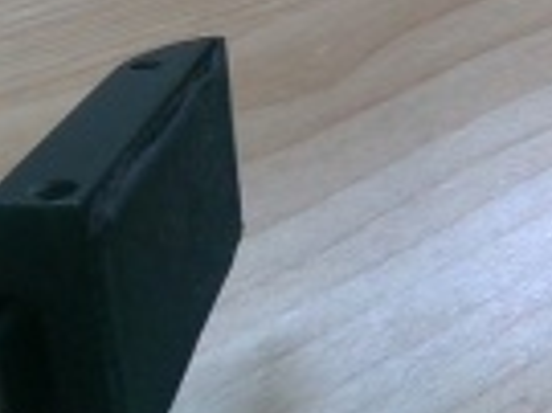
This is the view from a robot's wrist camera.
Please report the distance between the lens and the spot at pixel [504, 382]. Measure in mm. Number only.
136
Find the distance between the spot at pixel [427, 181] and the camera. Measure in mm. Number only.
152
How much farther away does the spot at pixel [214, 394] sit than the spot at pixel [231, 194] (mm)? Number only.
29
the depth at the spot at pixel [120, 87] (mm)? Number only.
96
What is the depth value of the spot at pixel [333, 153] (mm)? Number only.
156
